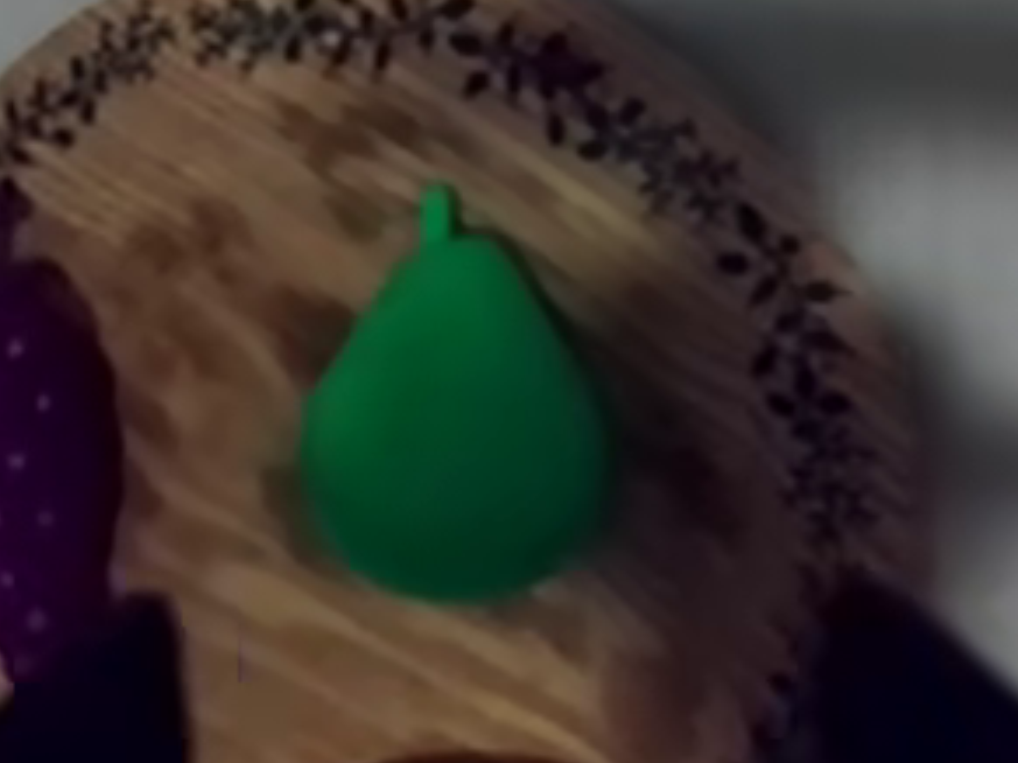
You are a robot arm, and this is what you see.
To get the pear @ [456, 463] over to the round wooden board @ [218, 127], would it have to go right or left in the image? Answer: left
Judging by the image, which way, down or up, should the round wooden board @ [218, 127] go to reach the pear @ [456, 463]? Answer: down
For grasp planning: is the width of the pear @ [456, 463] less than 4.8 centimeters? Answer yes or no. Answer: no
